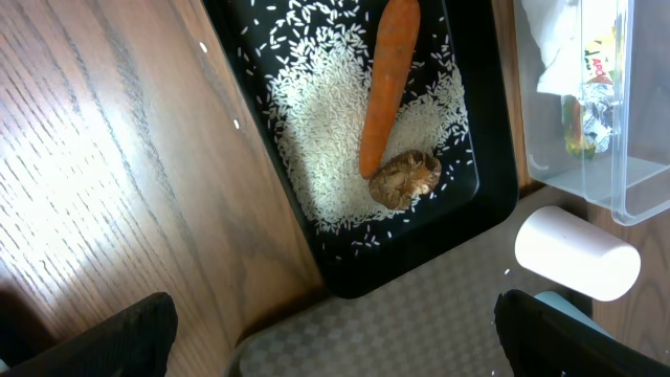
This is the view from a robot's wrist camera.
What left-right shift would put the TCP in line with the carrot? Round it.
right 4 cm
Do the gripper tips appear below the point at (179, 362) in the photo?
no
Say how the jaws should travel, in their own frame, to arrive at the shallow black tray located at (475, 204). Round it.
right 13 cm, down 9 cm and forward 22 cm
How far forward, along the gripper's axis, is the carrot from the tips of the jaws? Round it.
approximately 19 cm
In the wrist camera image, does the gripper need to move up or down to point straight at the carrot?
up
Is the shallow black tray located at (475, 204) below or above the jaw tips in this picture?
above
